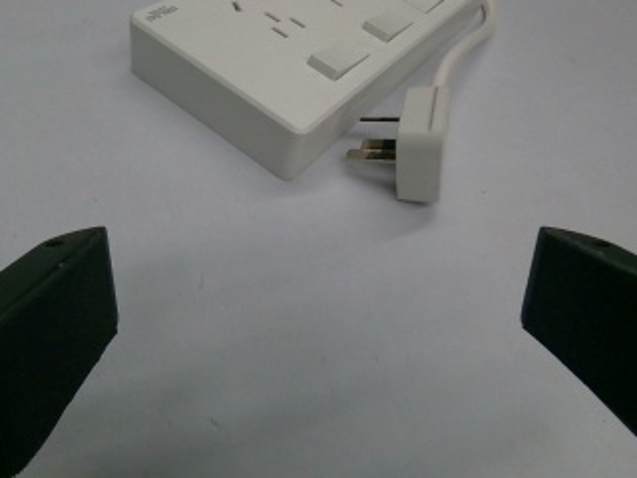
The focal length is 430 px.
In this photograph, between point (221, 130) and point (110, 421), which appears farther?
point (221, 130)

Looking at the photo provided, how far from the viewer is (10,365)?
5.8cm

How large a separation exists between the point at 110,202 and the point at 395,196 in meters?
0.11

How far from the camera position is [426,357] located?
140mm

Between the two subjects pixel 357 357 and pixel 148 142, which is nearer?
pixel 357 357

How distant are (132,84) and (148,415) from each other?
132mm

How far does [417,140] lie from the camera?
0.491 feet

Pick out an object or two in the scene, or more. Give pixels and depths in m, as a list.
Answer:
- plug [419,142]: 0.150 m
- strip [287,60]: 0.169 m

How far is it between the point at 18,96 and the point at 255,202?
0.10m

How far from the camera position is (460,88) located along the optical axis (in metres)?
0.23

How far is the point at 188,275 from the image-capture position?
13.3 centimetres

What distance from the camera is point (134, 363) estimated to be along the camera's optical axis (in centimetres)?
11.4

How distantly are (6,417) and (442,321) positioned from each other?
0.411ft

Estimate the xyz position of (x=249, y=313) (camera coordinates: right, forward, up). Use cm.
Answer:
(-2.1, 13.2, -2.3)

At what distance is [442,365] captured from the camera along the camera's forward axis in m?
0.14

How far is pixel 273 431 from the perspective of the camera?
4.52 inches

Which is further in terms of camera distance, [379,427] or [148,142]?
[148,142]

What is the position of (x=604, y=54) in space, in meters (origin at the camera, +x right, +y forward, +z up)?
(0.192, 0.303, 0.124)
